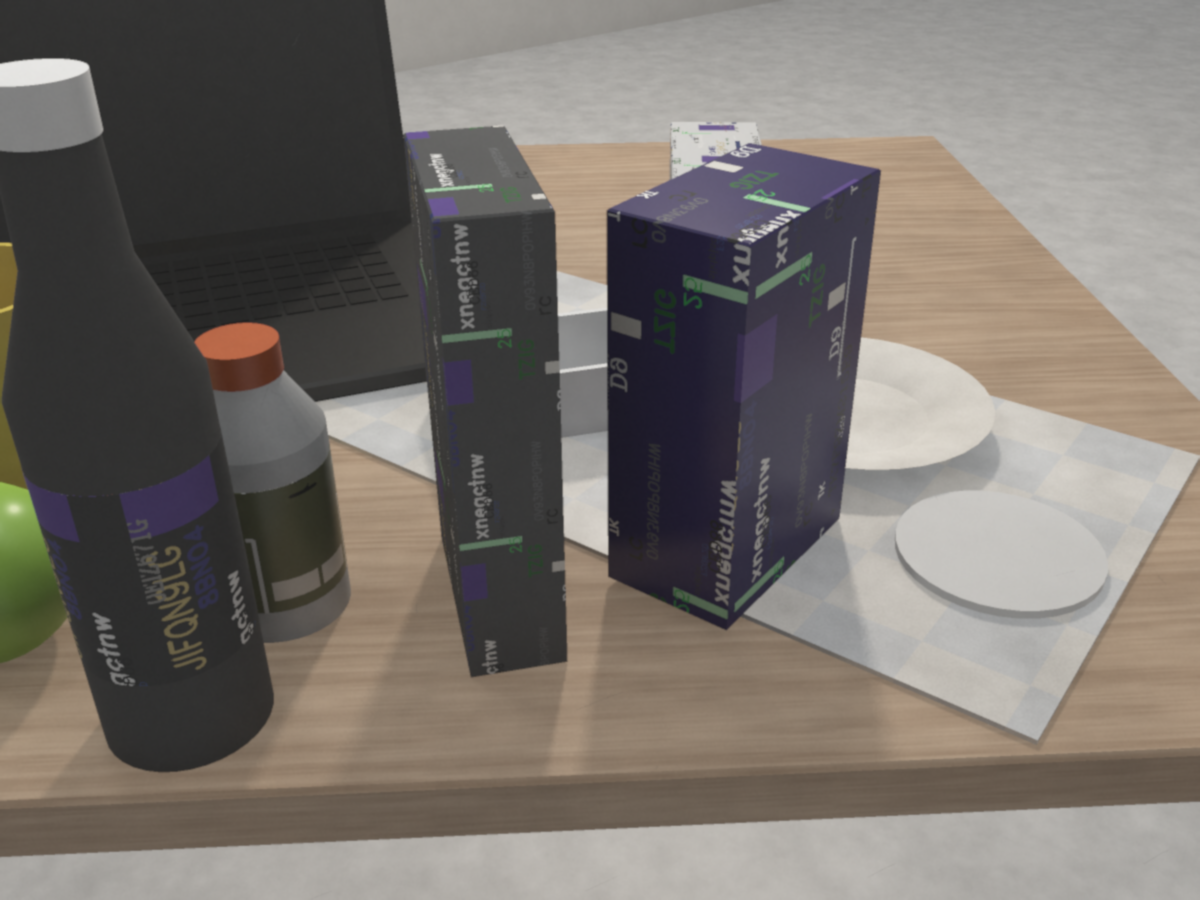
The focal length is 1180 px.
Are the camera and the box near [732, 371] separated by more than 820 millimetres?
no
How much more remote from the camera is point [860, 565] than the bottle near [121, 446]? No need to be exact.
161 millimetres
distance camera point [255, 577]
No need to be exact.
451 millimetres
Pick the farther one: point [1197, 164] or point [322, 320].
point [1197, 164]
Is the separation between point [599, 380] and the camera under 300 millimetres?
no
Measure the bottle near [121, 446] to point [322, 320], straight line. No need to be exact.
356 millimetres
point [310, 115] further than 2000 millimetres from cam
no
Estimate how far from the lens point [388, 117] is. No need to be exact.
805 millimetres
